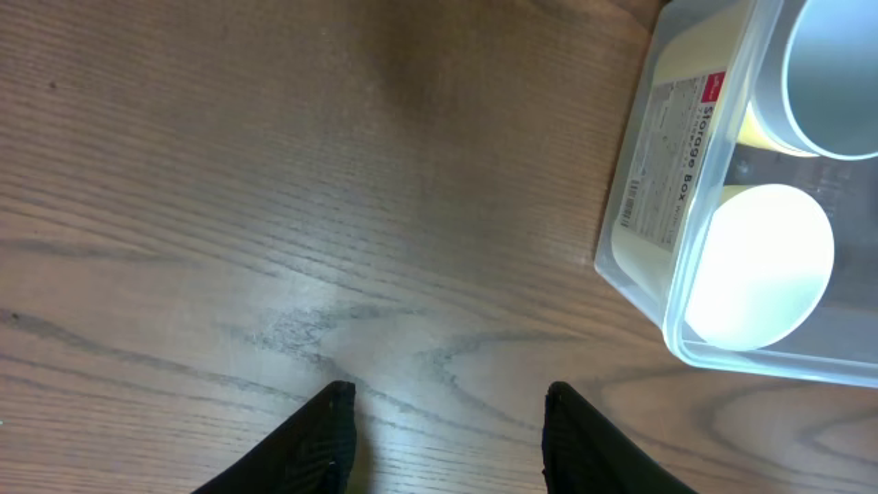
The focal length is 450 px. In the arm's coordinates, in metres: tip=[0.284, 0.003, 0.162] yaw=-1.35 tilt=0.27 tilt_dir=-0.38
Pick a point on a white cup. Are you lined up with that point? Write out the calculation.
White cup: pixel (763, 273)
Where the gripper would land: (393, 241)
Offset right in the image ≈ 0.161 m
Offset up in the image ≈ 0.001 m
Image right, in the arm's axes = (cos(yaw), sin(yaw)) = (cos(-1.35), sin(-1.35)) = (0.219, -0.976)
Image up, in the arm's axes = (-sin(yaw), cos(yaw)) = (0.976, 0.219)
Move = offset right × image right + offset up × image up = 0.161 × (0.219, -0.976) + 0.001 × (0.976, 0.219) = (0.036, -0.157) m
Goal = tip + move = (0.284, 0.003) + (0.036, -0.157) = (0.320, -0.154) m
Distance to move = √(0.036² + (-0.157)²) = 0.161 m
Lined up (within 0.02 m)? 0.161 ≥ 0.02, so no
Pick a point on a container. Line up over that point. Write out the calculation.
Container: pixel (700, 148)
Where the gripper would land: (393, 241)
Offset right in the image ≈ 0.124 m
Offset up in the image ≈ 0.055 m
Image right, in the arm's axes = (cos(yaw), sin(yaw)) = (cos(-1.35), sin(-1.35)) = (0.219, -0.976)
Image up, in the arm's axes = (-sin(yaw), cos(yaw)) = (0.976, 0.219)
Move = offset right × image right + offset up × image up = 0.124 × (0.219, -0.976) + 0.055 × (0.976, 0.219) = (0.081, -0.109) m
Goal = tip + move = (0.284, 0.003) + (0.081, -0.109) = (0.365, -0.106) m
Distance to move = √(0.081² + (-0.109)²) = 0.136 m
Lined up before moving (within 0.02 m)? 0.136 ≥ 0.02, so no
